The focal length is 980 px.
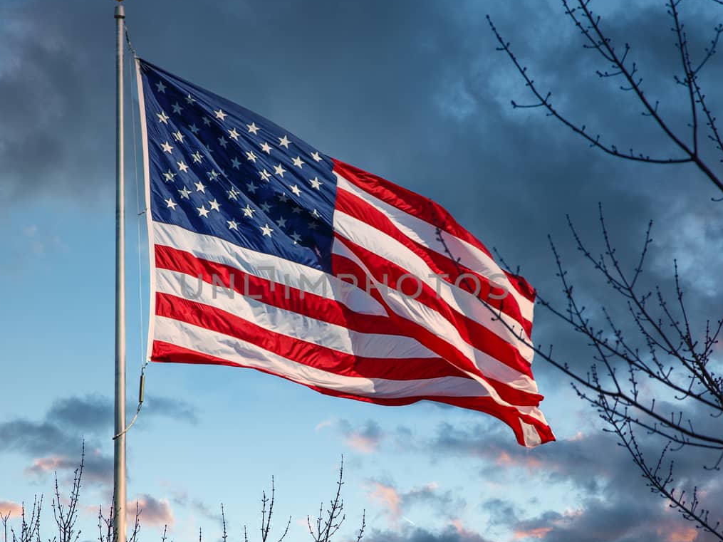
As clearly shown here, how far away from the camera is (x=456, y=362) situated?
12279mm

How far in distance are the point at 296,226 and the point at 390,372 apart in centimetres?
214

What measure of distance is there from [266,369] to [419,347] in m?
2.07

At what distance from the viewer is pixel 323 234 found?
12.3 meters

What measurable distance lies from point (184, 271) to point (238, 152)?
5.94 feet

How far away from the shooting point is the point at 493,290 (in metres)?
13.0

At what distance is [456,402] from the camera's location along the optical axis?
12249 millimetres

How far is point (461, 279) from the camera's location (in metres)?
12.5

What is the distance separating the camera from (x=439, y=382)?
1219 centimetres

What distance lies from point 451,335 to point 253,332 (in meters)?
2.65

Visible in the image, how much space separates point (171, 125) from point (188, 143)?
0.30 meters

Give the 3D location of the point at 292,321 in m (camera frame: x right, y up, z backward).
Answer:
(-0.82, -0.60, -11.61)

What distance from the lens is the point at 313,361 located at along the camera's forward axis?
11.6 m

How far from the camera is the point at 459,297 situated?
1272cm

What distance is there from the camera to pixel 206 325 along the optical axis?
10.9m

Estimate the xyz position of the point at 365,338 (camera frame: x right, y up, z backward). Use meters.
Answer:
(0.04, -0.83, -12.03)

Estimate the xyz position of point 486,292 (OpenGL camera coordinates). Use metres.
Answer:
(1.61, -0.28, -12.71)

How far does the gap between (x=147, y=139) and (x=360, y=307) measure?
326 cm
